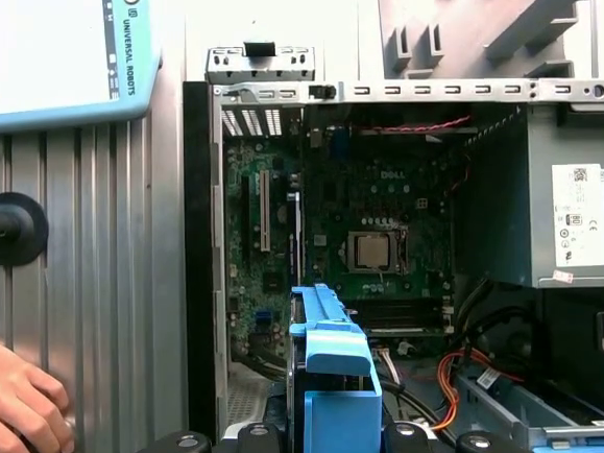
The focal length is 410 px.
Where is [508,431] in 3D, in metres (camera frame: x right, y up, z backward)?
(0.168, -0.167, -0.328)

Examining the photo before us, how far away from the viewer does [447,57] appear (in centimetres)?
47.1

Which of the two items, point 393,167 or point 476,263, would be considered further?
point 393,167

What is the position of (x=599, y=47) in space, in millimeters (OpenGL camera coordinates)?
(347, 209, -483)

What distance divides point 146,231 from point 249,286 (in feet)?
0.44

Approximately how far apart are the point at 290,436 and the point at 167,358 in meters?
0.39

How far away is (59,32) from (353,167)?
1.136 ft

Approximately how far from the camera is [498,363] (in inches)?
17.25

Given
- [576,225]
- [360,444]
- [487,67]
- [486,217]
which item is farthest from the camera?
[487,67]

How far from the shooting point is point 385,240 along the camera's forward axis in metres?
0.45

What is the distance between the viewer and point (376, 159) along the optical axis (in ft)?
1.48

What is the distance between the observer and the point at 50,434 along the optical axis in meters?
0.41

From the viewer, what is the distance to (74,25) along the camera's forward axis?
0.44 metres

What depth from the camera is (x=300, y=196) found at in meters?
0.38

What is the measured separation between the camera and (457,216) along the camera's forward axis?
0.45m

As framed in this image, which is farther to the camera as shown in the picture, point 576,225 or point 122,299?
point 122,299

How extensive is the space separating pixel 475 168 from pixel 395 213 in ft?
0.30

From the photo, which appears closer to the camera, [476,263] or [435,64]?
[476,263]

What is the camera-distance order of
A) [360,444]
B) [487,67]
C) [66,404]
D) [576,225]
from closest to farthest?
[360,444], [576,225], [66,404], [487,67]

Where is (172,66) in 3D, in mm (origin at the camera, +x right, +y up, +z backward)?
(-147, 182, -470)

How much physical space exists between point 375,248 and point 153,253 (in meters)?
0.25

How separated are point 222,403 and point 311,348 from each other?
220 mm

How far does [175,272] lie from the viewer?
46.2cm
